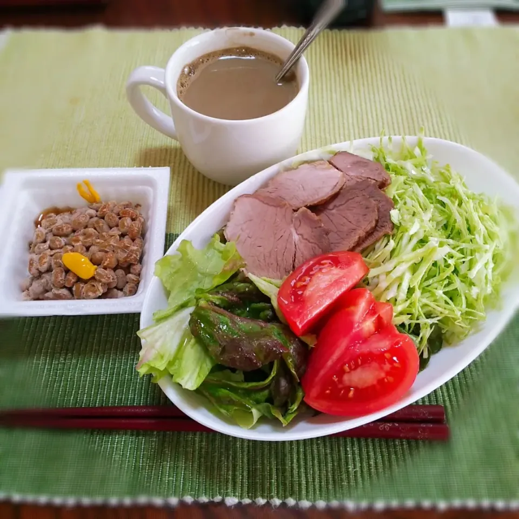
The sliced roast pork at (273, 234) lies at roughly 42.8cm from the camera.
Between the tomato wedge at (359, 360) and the mug handle at (144, 102), the nearer to the camera turns out to be the tomato wedge.
Of the white coffee mug at (215, 134) and the salad greens at (224, 336), nearest the camera position is the salad greens.
The spot at pixel (337, 75) lies at roughly 58.6cm from the camera.
For the spot at pixel (513, 145) versus the spot at pixel (455, 338), closer to the camera is the spot at pixel (455, 338).
The spot at pixel (360, 365) appears at a camera distance of 36.8cm.
